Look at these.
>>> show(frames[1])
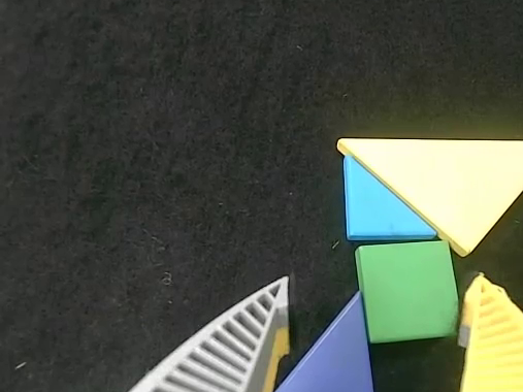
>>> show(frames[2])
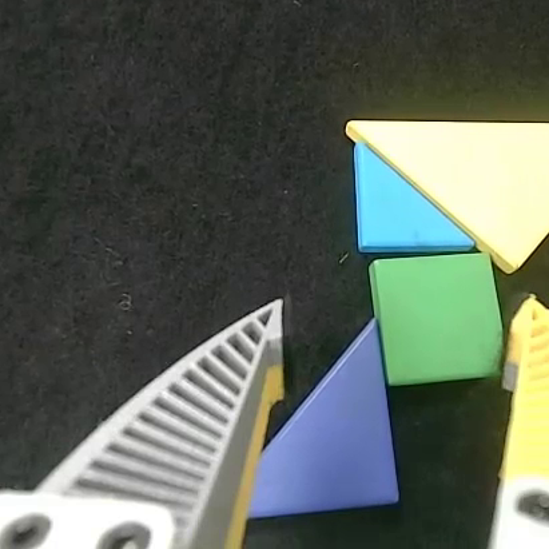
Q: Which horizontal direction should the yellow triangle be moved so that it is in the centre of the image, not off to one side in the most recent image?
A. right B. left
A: B
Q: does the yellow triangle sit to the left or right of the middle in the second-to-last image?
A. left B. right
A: B
